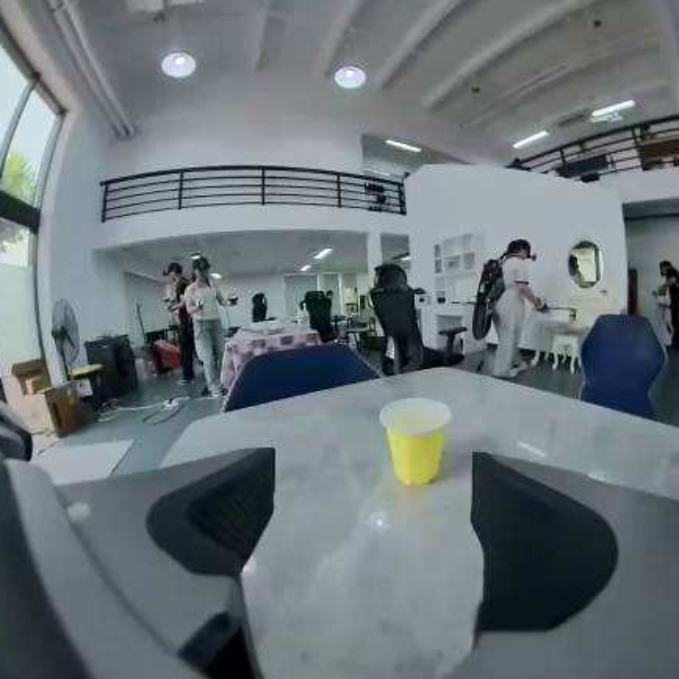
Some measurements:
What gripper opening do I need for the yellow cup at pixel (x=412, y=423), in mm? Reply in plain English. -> Probably around 54 millimeters.
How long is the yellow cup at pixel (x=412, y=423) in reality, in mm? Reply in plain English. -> 96 millimeters or so.
